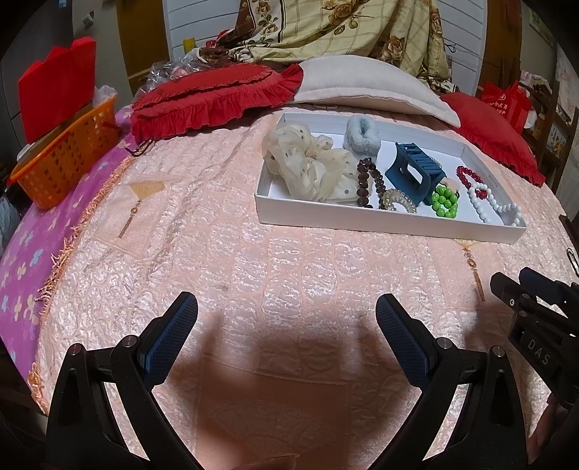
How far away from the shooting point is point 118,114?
49.7cm

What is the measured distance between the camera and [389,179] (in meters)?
0.241

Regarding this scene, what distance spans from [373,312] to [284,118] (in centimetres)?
29.6

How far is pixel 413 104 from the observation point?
342 millimetres

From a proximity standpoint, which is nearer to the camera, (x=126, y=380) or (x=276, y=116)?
(x=126, y=380)

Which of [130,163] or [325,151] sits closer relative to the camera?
[325,151]

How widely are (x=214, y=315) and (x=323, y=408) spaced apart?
10.0cm

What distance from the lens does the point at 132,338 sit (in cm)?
6.3

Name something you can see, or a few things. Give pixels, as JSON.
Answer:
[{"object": "basket", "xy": [65, 159]}]

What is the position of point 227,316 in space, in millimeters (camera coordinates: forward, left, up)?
(148, 42, -57)

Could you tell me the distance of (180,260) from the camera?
178mm

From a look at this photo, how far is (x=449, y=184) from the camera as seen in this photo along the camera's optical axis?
0.232 metres

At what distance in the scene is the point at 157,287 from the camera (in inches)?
6.35

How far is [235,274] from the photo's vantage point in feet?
0.559

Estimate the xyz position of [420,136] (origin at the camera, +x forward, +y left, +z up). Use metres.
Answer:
(0.296, -0.223, 0.167)

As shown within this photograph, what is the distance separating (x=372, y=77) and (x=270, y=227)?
403 mm

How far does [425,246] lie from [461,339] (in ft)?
0.311
